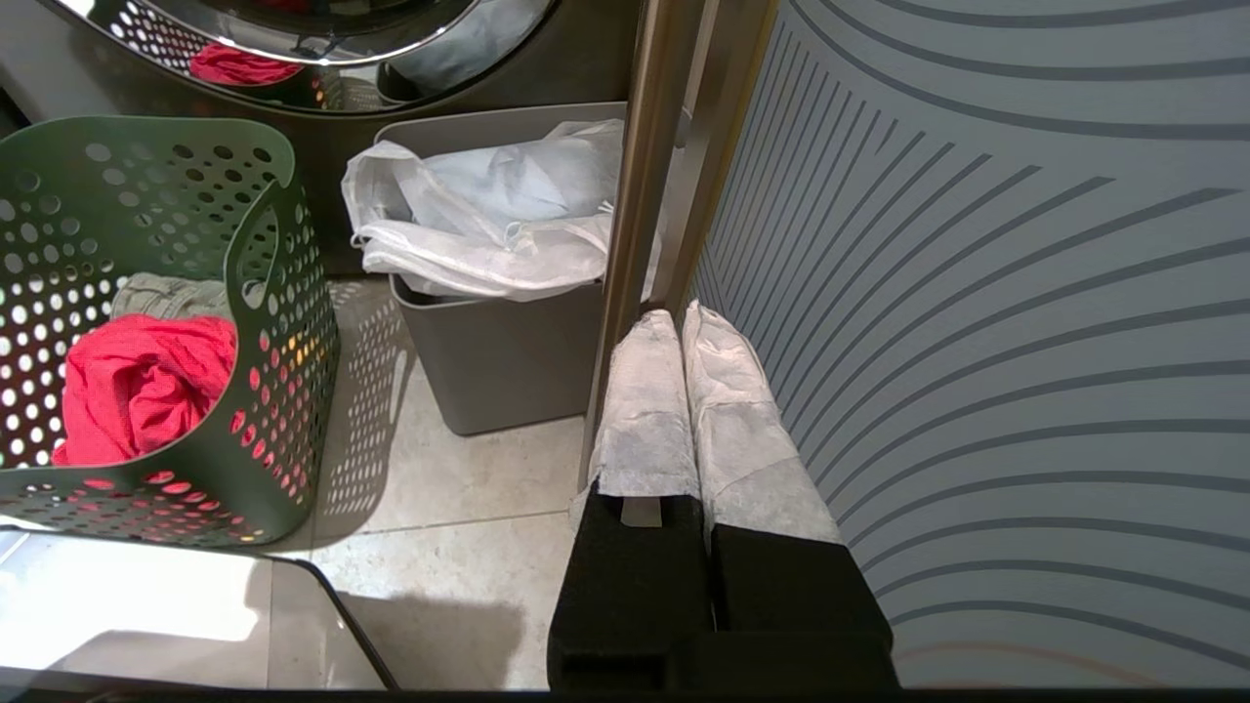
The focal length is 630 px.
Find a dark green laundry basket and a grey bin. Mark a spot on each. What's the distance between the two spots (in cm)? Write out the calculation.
Dark green laundry basket: at (137, 193), depth ≈ 68.0 cm
Grey bin: at (505, 352), depth ≈ 65.0 cm
Gap in the image plane ≈ 44.2 cm
Depth gap = 68.0 − 65.0 = 3.0 cm
Distance = √(gap in the image plane² + depth gap²) = √(44.2² + 3.0²) = 44.3 cm
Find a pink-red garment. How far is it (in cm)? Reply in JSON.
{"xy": [228, 66], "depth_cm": 63.4}
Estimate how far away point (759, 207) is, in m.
0.36
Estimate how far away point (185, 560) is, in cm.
68.1
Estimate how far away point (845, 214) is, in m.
0.28
